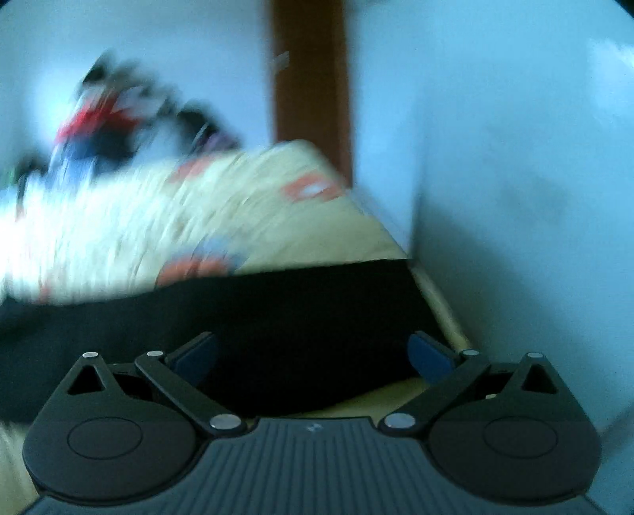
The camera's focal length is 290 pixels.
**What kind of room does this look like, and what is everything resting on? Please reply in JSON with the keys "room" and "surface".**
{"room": "bedroom", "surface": "bed with a pale yellow patterned cover"}

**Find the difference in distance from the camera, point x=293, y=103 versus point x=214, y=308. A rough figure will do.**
1933 millimetres.

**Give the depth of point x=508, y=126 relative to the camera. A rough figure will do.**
401 millimetres.

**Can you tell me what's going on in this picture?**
A gripper with two open jaws faces a bed with a pale patterned cover, where a black piece of fabric lies in front and a blurry, colourful heap sits towards the back, near a brown door.

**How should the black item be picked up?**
Pinch a fold and lift gently.

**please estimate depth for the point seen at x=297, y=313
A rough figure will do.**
223 millimetres.

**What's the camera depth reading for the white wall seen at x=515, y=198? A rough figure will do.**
431 millimetres.

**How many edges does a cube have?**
A cube has 12 edges.

